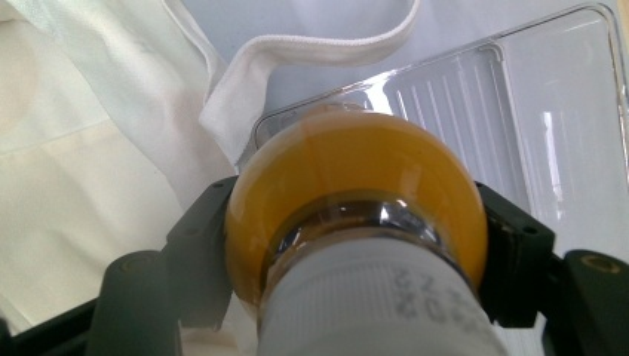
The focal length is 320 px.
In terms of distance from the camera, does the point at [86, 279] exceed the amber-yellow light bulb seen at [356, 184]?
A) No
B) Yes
B
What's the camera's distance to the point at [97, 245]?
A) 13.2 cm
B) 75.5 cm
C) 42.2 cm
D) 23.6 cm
D
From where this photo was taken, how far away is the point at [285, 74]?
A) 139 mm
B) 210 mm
B
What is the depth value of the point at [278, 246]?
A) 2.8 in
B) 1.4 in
A
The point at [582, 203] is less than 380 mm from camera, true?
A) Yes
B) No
A
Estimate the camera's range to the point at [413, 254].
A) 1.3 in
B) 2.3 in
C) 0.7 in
B
